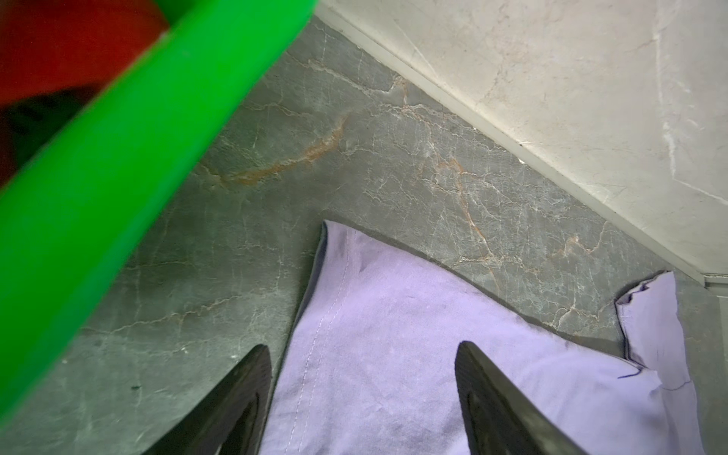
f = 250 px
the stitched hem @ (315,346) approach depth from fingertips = 3 centimetres.
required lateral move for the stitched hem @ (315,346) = Left.
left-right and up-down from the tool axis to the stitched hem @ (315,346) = Left by 3 centimetres / down by 3 centimetres.
